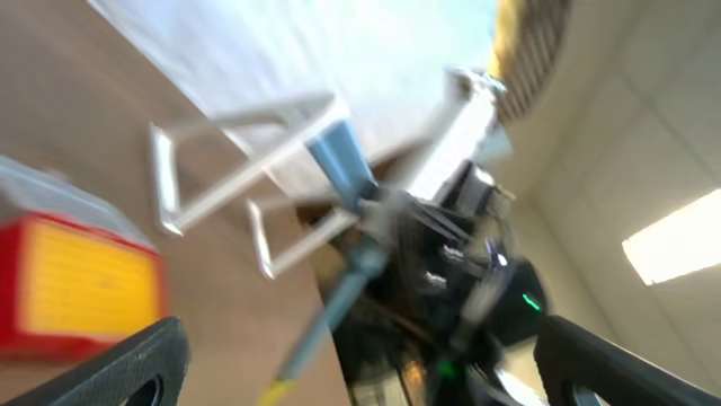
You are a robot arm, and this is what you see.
Prompt: between the point at (647, 78) and the point at (179, 351) which is further from camera
Response: the point at (647, 78)

Prompt: Give the depth of the point at (683, 245) relative to the camera.
Response: 238cm

Prompt: Checking: how far is the point at (683, 245) from the point at (669, 142)?
Response: 68cm

Prompt: The point at (669, 142) — depth?
Response: 235cm

Prompt: Need depth of the point at (477, 26) from the camera.
Response: 84cm

